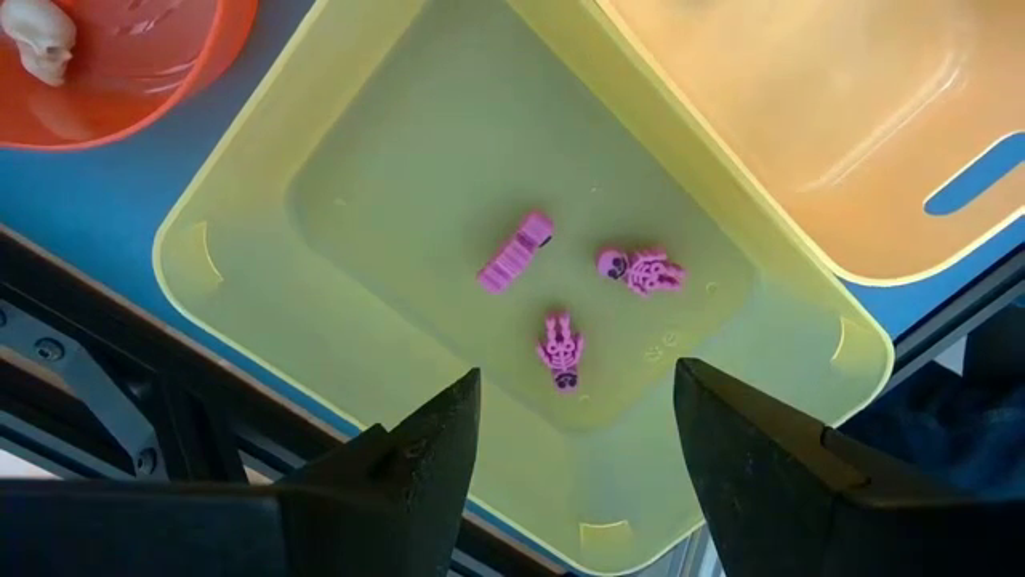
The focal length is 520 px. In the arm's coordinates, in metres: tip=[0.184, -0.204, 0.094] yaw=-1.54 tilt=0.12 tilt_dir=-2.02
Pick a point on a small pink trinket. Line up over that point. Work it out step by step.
Small pink trinket: pixel (561, 351)
Going straight down, the gripper lands at: (520, 253)
Error right in the image ≈ 0.017 m
Error up in the image ≈ -0.043 m
Image right, in the arm's axes = (cos(yaw), sin(yaw)) = (cos(-1.54), sin(-1.54)) = (0.031, -1.000)
Image up, in the arm's axes = (-sin(yaw), cos(yaw)) = (1.000, 0.031)
Move = error right × image right + error up × image up = 0.017 × (0.031, -1.000) + (-0.043) × (1.000, 0.031) = (-0.042, -0.018) m
Target = tip + move = (0.184, -0.204) + (-0.042, -0.018) = (0.142, -0.222) m
Distance to move = √((-0.042)² + (-0.018)²) = 0.046 m
Already lined up (within 0.02 m)? 0.046 ≥ 0.02, so no
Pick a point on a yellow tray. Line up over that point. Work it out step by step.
Yellow tray: pixel (442, 114)
Going straight down, the gripper lands at: (520, 253)
Error right in the image ≈ -0.026 m
Error up in the image ≈ 0.047 m
Image right, in the arm's axes = (cos(yaw), sin(yaw)) = (cos(-1.54), sin(-1.54)) = (0.031, -1.000)
Image up, in the arm's axes = (-sin(yaw), cos(yaw)) = (1.000, 0.031)
Move = error right × image right + error up × image up = -0.026 × (0.031, -1.000) + 0.047 × (1.000, 0.031) = (0.046, 0.027) m
Target = tip + move = (0.184, -0.204) + (0.046, 0.027) = (0.230, -0.177) m
Distance to move = √(0.046² + 0.027²) = 0.053 m
Already lined up (within 0.02 m)? 0.053 ≥ 0.02, so no
